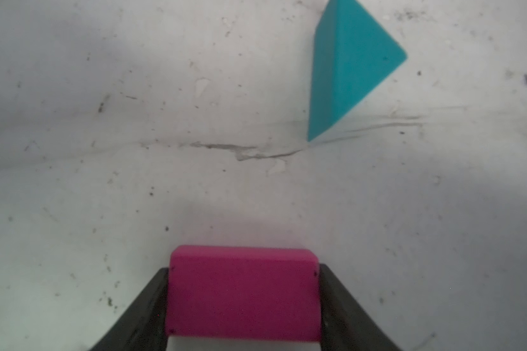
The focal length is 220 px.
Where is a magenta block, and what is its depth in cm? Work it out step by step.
Pixel: (239, 292)
Edges: (168, 289), (319, 296)
Size in the image = √((319 - 168)² + (296 - 289)²) = 151 px
True size ≈ 5.9 cm
Distance from the camera = focal length × true size / size in the image = 220 × 5.9 / 151 = 8.6 cm
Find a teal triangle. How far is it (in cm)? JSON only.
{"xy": [358, 53], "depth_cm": 8.2}
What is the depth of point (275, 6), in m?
0.120
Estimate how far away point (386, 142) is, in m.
0.107
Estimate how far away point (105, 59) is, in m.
0.117
